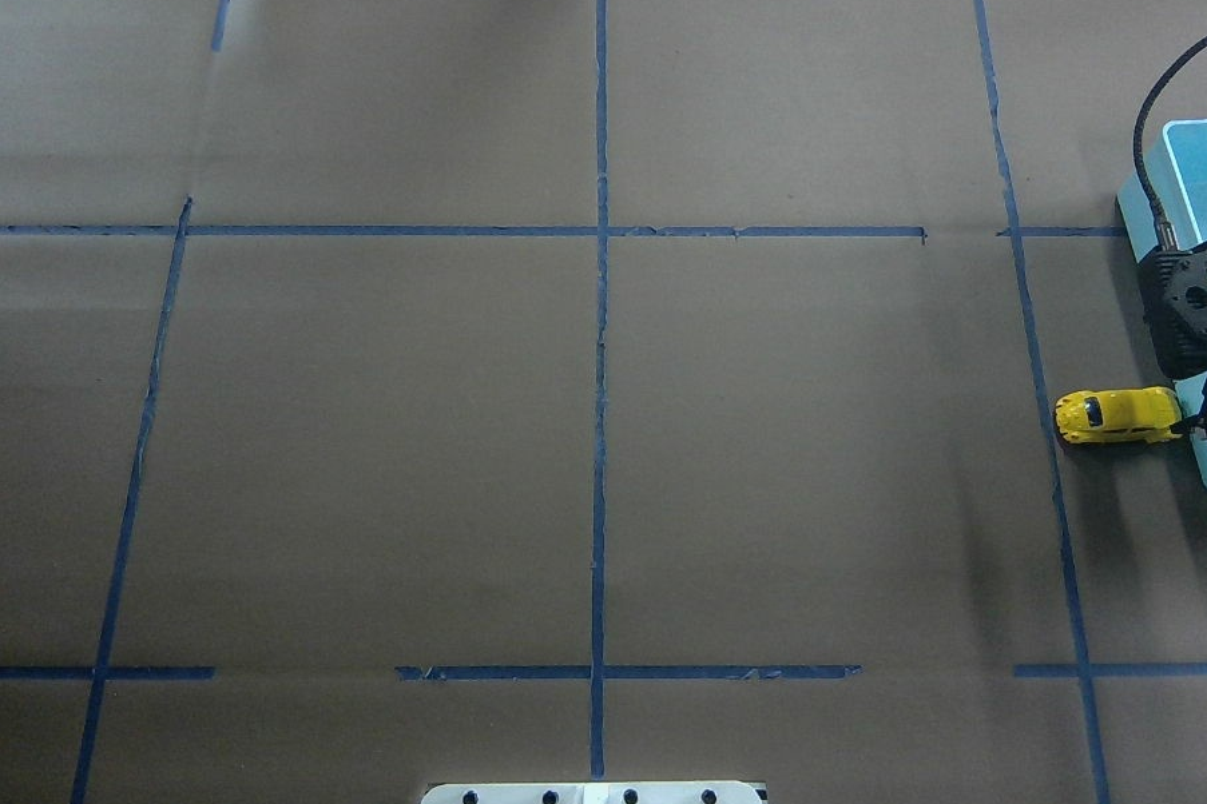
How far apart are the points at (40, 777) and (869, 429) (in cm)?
72.6
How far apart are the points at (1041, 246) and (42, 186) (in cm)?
96.8
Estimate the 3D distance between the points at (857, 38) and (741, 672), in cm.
64.3
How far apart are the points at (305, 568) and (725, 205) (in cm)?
50.3
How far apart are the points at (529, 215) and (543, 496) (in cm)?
27.3
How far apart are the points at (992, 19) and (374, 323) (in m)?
0.71
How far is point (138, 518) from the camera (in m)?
0.80
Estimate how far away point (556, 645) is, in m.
0.76
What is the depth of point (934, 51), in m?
0.97
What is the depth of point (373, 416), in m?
0.83
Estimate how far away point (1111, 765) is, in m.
0.73
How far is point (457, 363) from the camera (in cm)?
85.0
